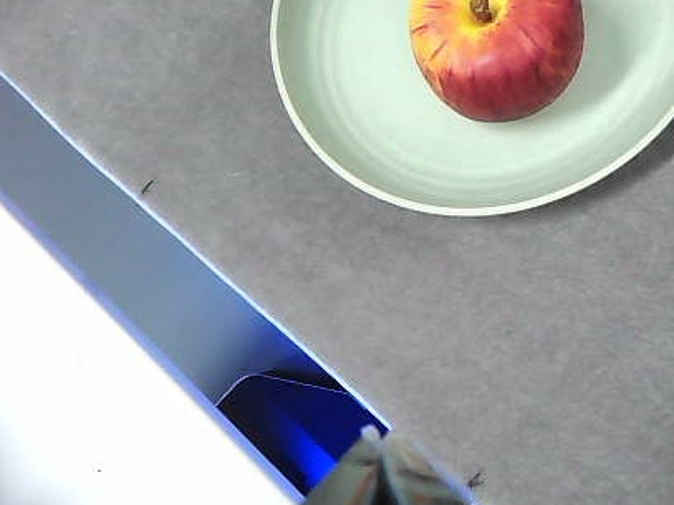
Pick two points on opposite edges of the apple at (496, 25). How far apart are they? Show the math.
Actual size ≈ 6.7 cm
Opposite edges: (411, 43), (580, 9)
Size in the image = √((580 - 411)² + (43 - 9)²) = 172 px
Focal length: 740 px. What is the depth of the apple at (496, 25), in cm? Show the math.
Distance = focal length · actual size / size in the image = 740 · 6.7 / 172 = 28.8 cm
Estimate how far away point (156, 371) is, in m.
0.359
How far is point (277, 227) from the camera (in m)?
0.365
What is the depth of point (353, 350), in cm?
34.2
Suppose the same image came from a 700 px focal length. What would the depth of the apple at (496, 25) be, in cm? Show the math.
Distance = focal length · actual size / size in the image = 700 · 6.7 / 172 = 27.3 cm
